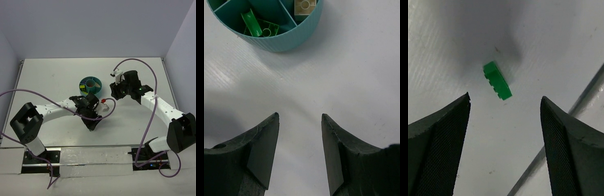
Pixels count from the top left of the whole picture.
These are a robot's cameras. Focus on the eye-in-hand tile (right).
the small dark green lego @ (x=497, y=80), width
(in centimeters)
About 1.3 centimeters

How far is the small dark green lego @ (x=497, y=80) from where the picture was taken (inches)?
About 6.6 inches

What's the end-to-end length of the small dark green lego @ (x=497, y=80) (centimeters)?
About 3.5 centimeters

